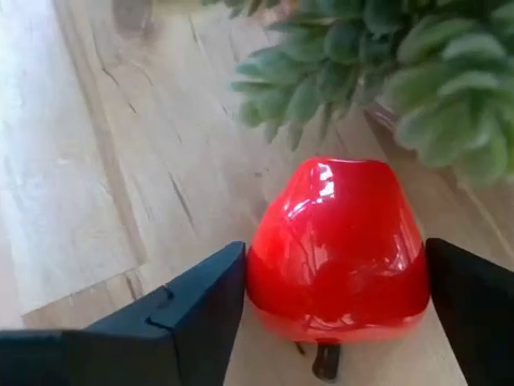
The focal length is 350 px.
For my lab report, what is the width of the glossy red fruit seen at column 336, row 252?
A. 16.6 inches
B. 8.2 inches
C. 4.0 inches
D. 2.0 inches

D. 2.0 inches

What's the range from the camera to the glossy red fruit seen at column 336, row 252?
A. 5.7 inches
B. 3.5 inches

B. 3.5 inches

